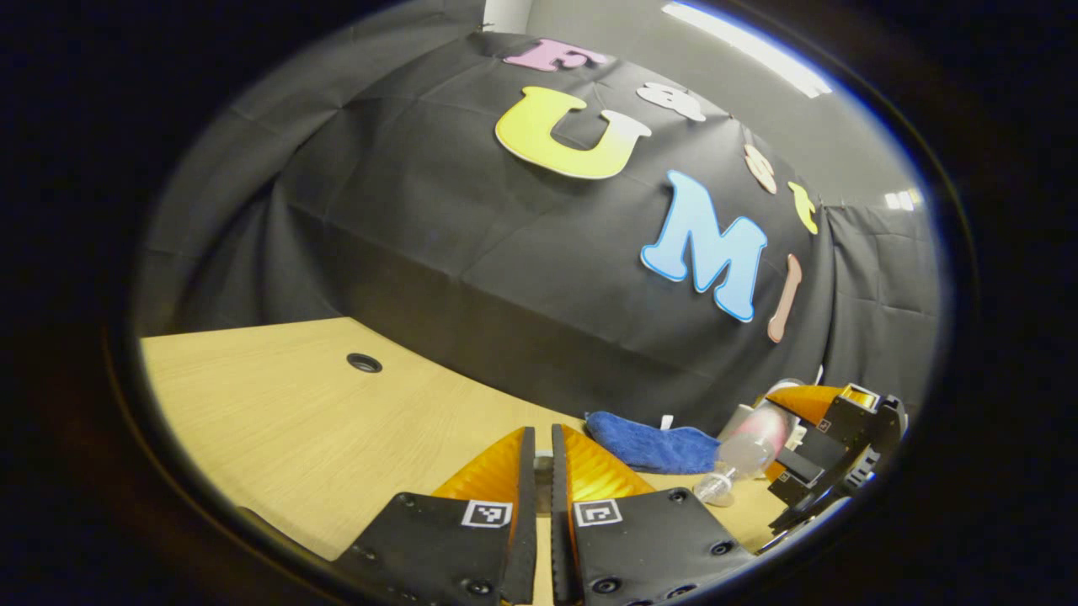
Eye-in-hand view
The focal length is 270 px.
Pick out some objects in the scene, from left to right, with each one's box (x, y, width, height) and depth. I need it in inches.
1. yellow letter U: [495, 86, 156, 93]; 18.7 in
2. blue cloth: [585, 412, 134, 63]; 16.4 in
3. blue letter M: [641, 170, 126, 152]; 21.0 in

